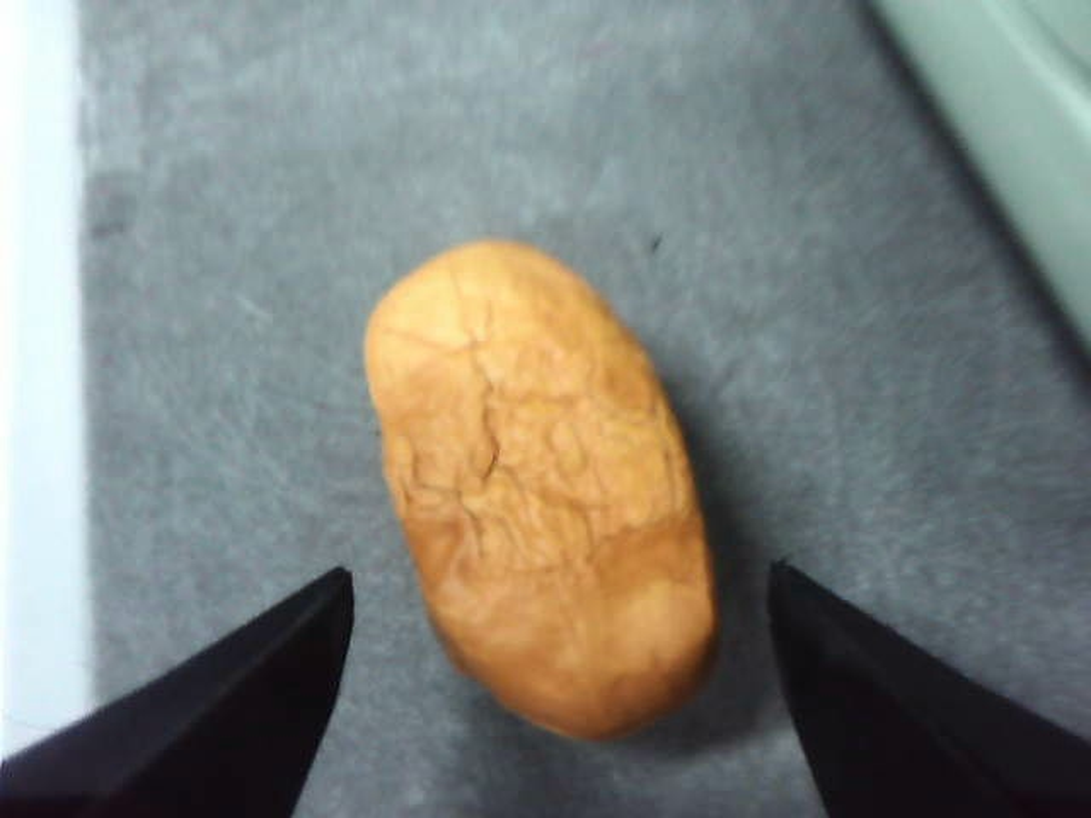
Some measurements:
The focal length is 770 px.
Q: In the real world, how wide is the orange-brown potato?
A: 0.047 m.
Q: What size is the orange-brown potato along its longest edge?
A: 0.086 m.
